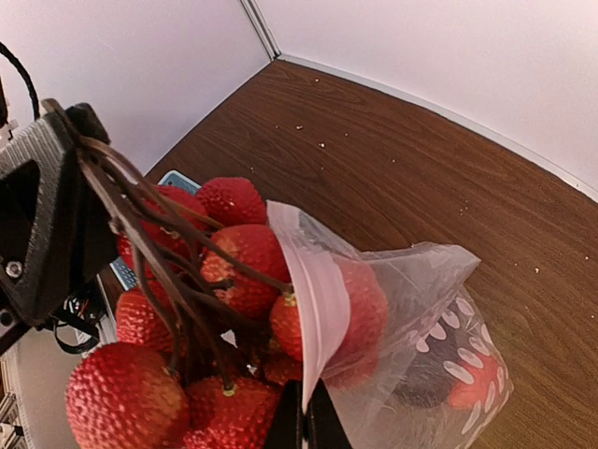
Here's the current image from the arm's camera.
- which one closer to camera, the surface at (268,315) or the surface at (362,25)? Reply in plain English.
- From the camera's viewpoint, the closer of the surface at (268,315) and the surface at (362,25) is the surface at (268,315).
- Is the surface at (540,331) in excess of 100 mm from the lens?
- Yes
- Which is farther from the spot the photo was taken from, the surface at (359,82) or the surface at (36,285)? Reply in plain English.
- Of the surface at (359,82) and the surface at (36,285), the more distant from the viewpoint is the surface at (359,82).
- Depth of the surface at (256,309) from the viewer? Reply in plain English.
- Measured from the camera, the surface at (256,309) is 89 mm away.
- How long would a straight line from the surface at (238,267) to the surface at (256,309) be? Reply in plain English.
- Between the surface at (238,267) and the surface at (256,309), the distance is 13 mm.
